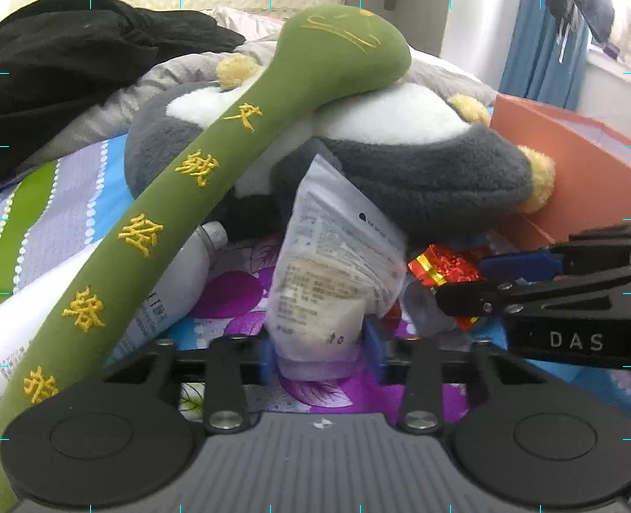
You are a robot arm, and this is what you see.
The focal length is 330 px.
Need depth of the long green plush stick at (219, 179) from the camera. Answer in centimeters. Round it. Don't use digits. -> Fourteen centimetres
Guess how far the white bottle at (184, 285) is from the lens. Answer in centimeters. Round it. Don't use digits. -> Sixteen centimetres
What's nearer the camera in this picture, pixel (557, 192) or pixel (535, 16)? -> Pixel (557, 192)
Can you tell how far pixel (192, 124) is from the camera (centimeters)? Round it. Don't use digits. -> Seventeen centimetres
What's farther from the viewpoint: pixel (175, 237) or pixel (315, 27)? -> Pixel (315, 27)
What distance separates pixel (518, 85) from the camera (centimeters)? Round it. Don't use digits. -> One hundred eighty centimetres
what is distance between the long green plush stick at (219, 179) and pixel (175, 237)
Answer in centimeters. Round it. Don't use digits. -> Three centimetres
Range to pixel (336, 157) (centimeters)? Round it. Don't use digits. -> Nineteen centimetres
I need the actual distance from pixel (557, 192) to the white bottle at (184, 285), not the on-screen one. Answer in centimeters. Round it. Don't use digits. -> Twenty-seven centimetres
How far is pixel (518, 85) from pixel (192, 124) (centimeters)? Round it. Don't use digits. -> Two hundred fifty centimetres
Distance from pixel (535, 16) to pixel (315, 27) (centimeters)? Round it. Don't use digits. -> Two hundred forty-three centimetres
